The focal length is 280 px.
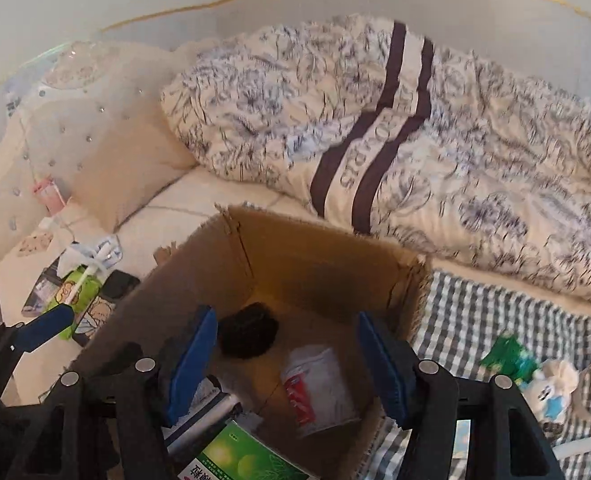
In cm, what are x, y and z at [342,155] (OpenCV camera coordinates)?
(8.7, -15.3, 48.2)

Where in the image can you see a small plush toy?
(556,387)

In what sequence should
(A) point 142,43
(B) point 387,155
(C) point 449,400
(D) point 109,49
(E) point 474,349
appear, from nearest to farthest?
1. (C) point 449,400
2. (E) point 474,349
3. (B) point 387,155
4. (D) point 109,49
5. (A) point 142,43

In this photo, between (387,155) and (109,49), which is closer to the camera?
(387,155)

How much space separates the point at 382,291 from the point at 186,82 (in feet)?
2.32

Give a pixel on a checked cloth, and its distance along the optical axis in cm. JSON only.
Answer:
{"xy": [489, 311], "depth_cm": 29.9}

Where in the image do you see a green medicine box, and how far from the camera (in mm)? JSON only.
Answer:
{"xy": [248, 472], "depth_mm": 152}

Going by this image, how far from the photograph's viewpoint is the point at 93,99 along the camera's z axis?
74.2cm

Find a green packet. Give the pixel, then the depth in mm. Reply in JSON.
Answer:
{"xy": [512, 355], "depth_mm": 226}

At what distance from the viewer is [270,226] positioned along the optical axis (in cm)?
27.8

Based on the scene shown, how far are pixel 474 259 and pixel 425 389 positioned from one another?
365 mm

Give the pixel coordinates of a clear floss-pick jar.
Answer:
(319, 391)

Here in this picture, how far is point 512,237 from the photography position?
0.31 meters

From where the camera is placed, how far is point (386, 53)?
535 millimetres

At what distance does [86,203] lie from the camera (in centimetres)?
63.7

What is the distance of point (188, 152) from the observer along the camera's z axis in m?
0.69

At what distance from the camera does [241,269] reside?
1.119 ft

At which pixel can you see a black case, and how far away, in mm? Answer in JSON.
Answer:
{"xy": [248, 335], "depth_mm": 295}

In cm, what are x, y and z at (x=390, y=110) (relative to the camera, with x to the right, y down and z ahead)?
(21.4, -28.9, 54.6)

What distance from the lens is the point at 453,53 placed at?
1.821 ft

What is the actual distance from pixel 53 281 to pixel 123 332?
40.1cm

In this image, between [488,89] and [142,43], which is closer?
[488,89]

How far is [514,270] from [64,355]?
732 millimetres
